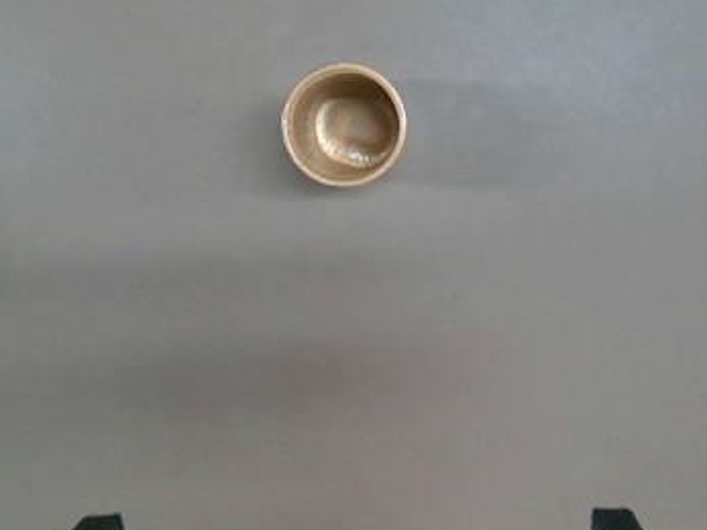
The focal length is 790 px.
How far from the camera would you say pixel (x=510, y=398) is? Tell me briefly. The distance from the camera to pixel (x=510, y=398) is 0.662 m.
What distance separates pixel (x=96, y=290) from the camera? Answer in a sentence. Seen from the camera, pixel (x=96, y=290) lies at a depth of 0.681 m.
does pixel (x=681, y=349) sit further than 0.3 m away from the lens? yes
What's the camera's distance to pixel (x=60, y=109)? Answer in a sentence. From where the picture was taken, pixel (x=60, y=109) is about 0.658 m away.
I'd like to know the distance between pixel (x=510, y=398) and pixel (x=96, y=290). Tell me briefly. Pixel (x=510, y=398) and pixel (x=96, y=290) are 0.360 m apart.
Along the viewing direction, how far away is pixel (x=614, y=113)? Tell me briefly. The image puts pixel (x=614, y=113) at a depth of 0.614 m.
